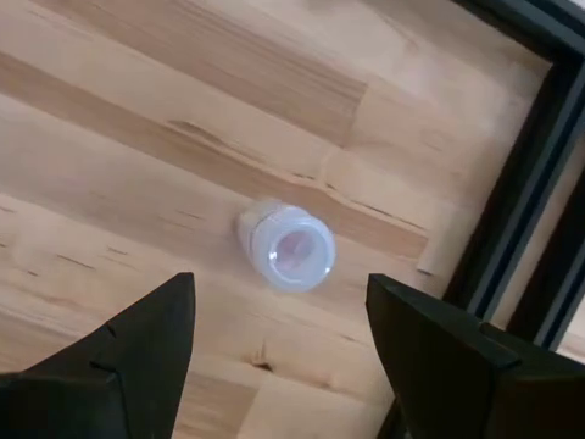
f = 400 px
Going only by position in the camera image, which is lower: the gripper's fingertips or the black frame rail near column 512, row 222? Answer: the gripper's fingertips
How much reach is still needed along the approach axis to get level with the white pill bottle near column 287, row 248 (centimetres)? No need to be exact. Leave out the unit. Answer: 5
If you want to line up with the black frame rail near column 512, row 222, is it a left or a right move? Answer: right
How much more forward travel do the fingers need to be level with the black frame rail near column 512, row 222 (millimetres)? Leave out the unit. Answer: 114
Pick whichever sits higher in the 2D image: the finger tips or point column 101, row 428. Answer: the finger tips
